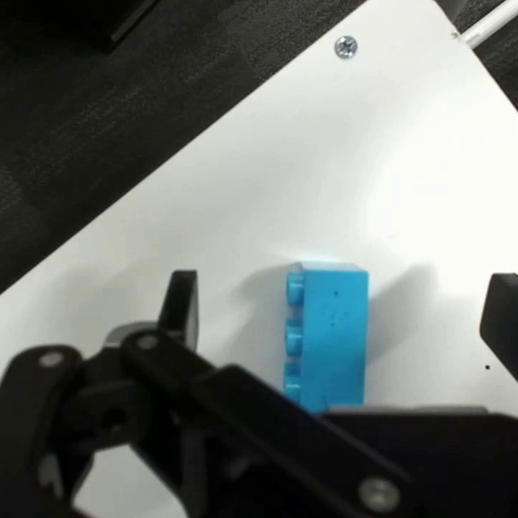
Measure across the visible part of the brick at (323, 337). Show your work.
Real size ≈ 2.5 cm
Edges: (285, 336), (366, 339)
Size in pixels = √((366 − 285)² + (339 − 336)²) = 81 px
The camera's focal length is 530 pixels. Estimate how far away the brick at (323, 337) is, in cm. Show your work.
Distance = focal length × real size / size in pixels = 530 × 2.5 / 81 = 16.4 cm
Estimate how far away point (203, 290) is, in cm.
19.5
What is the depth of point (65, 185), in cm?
102.9
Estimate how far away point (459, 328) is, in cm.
19.0
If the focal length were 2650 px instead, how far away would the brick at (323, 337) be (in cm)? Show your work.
Distance = focal length × real size / size in pixels = 2650 × 2.5 / 81 = 81.8 cm
